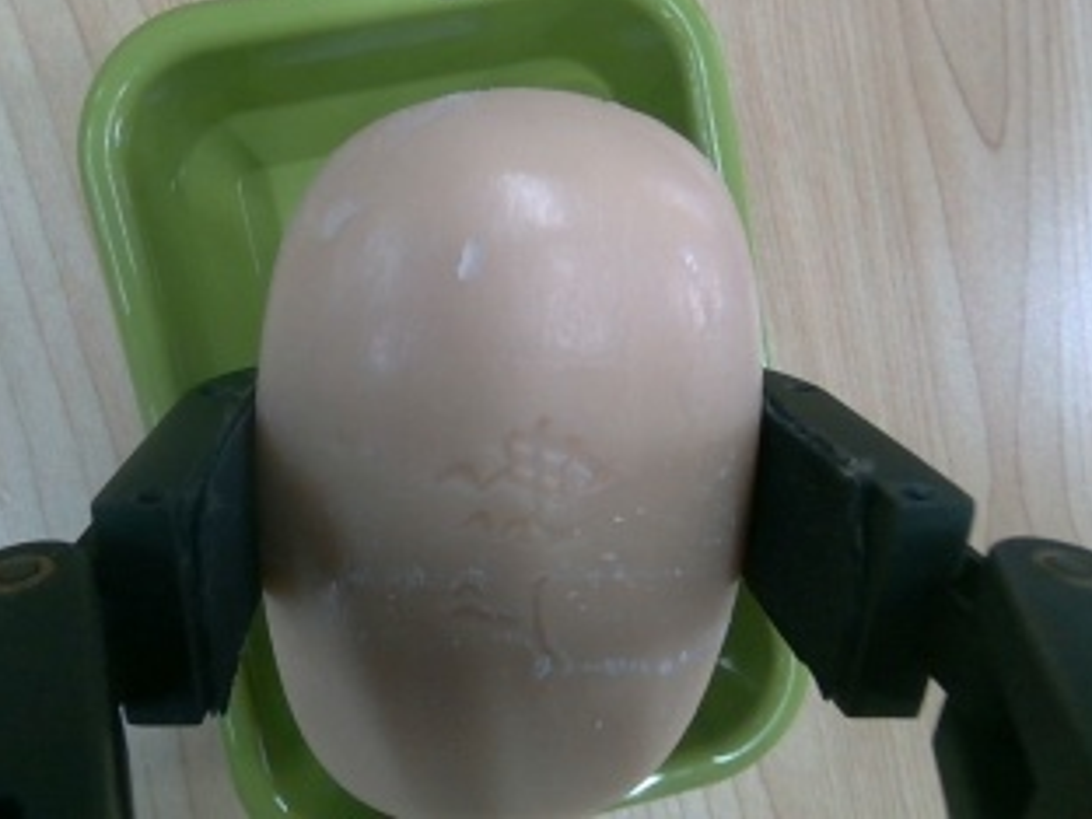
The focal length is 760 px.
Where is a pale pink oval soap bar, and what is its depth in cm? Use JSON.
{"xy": [502, 446], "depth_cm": 7.5}
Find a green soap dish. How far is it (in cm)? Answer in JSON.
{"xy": [250, 75], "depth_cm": 11.1}
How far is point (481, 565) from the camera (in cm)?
7.8
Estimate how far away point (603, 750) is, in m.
0.085
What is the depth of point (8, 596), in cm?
6.3
